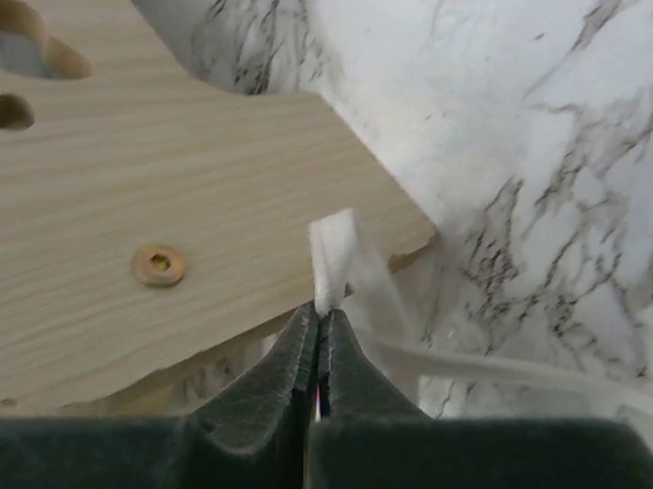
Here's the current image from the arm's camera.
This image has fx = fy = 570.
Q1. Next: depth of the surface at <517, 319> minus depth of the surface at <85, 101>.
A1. 1.2 in

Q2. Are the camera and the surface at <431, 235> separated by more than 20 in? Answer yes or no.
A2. no

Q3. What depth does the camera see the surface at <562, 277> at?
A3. 6.6 in

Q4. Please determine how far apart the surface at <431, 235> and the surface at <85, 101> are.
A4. 4.4 in

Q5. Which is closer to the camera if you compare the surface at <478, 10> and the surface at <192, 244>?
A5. the surface at <192, 244>

